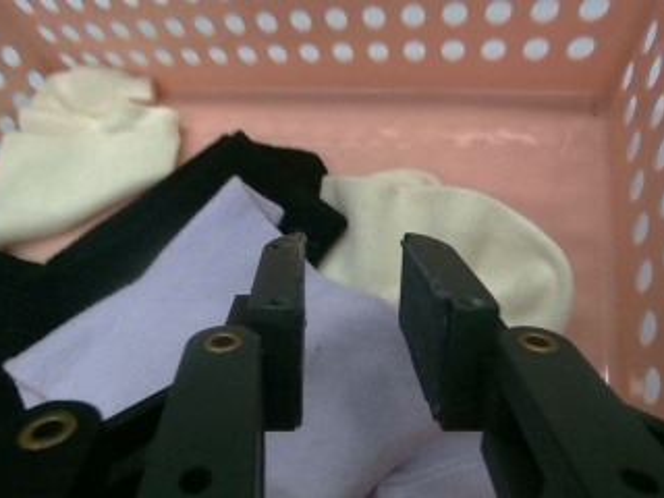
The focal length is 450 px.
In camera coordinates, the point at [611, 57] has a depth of 0.162 m.
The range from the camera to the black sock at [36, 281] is 0.184 m.
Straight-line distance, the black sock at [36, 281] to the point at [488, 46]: 0.204 m.
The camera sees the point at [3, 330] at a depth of 0.178 m.
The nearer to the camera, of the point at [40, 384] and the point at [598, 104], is the point at [40, 384].
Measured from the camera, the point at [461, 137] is 0.182 m away.
